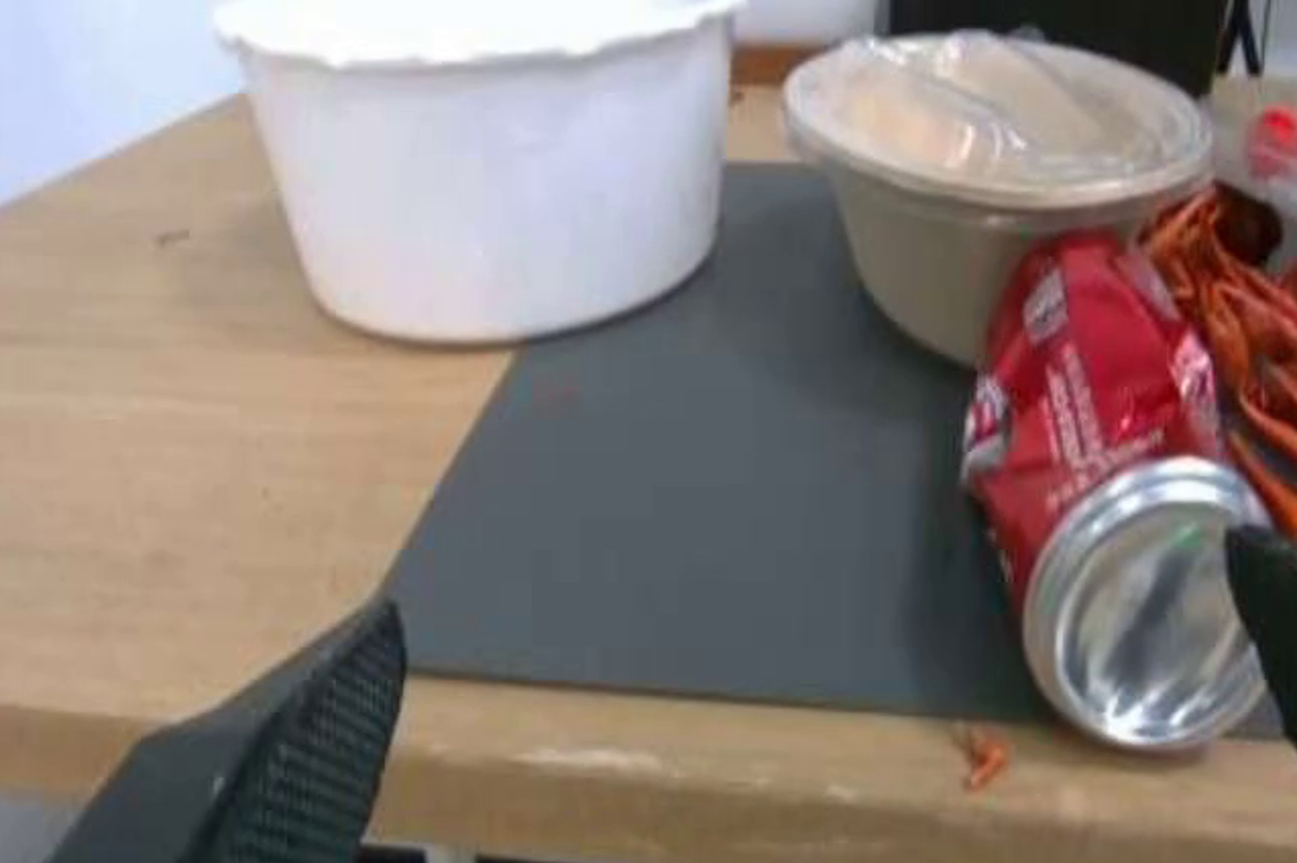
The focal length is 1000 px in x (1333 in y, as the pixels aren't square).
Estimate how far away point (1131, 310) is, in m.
0.26
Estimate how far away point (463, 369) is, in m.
0.39
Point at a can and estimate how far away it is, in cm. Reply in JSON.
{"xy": [1108, 479], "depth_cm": 20.3}
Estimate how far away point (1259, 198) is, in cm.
38.5
